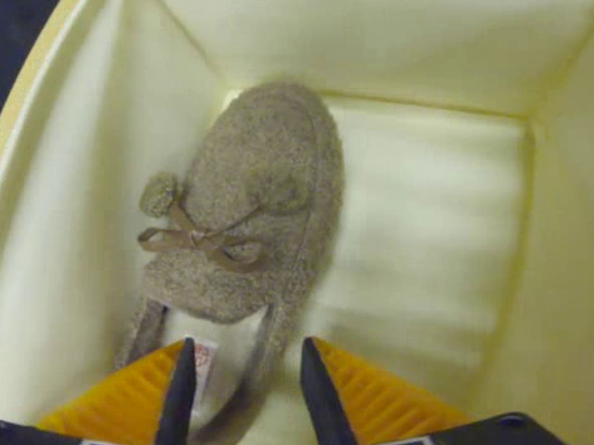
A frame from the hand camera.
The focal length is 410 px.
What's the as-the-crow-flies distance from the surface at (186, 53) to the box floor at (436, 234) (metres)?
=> 0.181 metres.
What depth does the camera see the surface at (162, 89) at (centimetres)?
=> 18.1 centimetres.
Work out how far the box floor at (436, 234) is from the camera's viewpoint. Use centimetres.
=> 22.8 centimetres.
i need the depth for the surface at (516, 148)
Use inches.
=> 9.0 inches.
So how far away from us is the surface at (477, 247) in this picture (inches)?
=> 8.8 inches.
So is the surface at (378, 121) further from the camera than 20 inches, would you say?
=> No.
